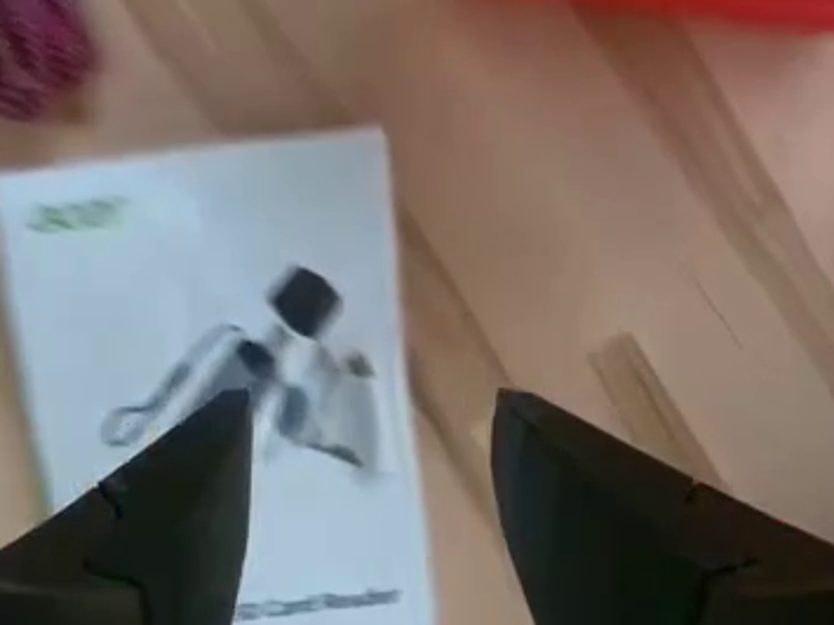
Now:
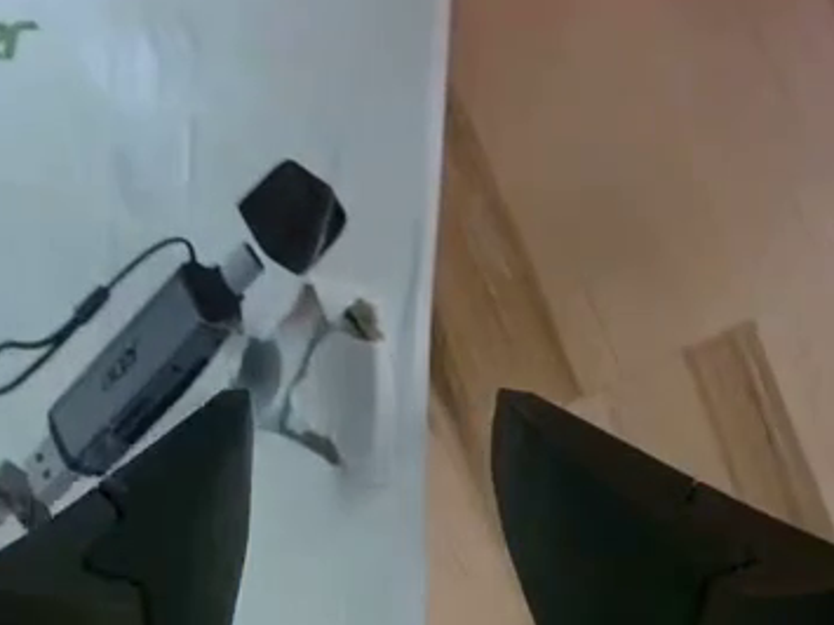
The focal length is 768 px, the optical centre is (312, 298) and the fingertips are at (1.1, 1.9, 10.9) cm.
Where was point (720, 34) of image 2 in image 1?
[571, 145]
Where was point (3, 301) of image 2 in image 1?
[117, 379]
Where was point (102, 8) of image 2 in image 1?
[165, 184]
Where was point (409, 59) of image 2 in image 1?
[366, 191]
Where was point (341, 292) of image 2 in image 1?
[343, 347]
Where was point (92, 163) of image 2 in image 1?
[170, 284]
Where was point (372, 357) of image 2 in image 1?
[368, 388]
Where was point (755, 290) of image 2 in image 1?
[623, 305]
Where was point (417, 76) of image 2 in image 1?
[371, 201]
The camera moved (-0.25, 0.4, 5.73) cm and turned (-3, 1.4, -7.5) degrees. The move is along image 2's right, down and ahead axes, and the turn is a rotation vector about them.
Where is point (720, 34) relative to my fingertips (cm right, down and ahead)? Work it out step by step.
In image 1: (571, 145)
Lens distortion: small
With the camera's turn undone = (571, 145) rotated by (3, -1.4, 7.5) degrees = (573, 138)
Disparity in x = 573 - 720 = -147 px
Pixels from centre = 573 - 312 = 261 px
Depth = (focal length * move right - pixels from centre * move ahead) / disparity = (768 * (-0.25) - 261 * 5.73) / (-147) = (-192 - 1495.53) / (-147) = -1687.53 / (-147) = 11.5 cm
Right of the camera = (x - centre x) * depth / focal length = (720 - 312) * 11.5 / 768 = 6.1 cm
Down from the camera = (y - centre y) * depth / focal length = (34 - 298) * 11.5 / 768 = -4.0 cm
From the fingertips = (right, down, depth) - fingertips = (6.1, -4.0, 11.5) - (1.1, 1.9, 10.9) = (5.0, -5.9, 0.6) cm
Between the fingers? no
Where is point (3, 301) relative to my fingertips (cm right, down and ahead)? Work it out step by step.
In image 1: (117, 379)
Lens distortion: small
With the camera's turn undone = (117, 379) rotated by (3, -1.4, 7.5) degrees = (91, 312)
Disparity in x = 91 - 3 = 88 px
Pixels from centre = 91 - 312 = -221 px
Depth = (focal length * move right - pixels from centre * move ahead) / disparity = (768 * (-0.25) - (-221) * 5.73) / 88 = (-192 - (-1266.33)) / 88 = 1074.33 / 88 = 12.2 cm
Right of the camera = (x - centre x) * depth / focal length = (3 - 312) * 12.2 / 768 = -4.9 cm
Down from the camera = (y - centre y) * depth / focal length = (301 - 298) * 12.2 / 768 = 0.0 cm
From the fingertips = (right, down, depth) - fingertips = (-4.9, 0.0, 12.2) - (1.1, 1.9, 10.9) = (-6.0, -1.9, 1.3) cm
Between the fingers? no
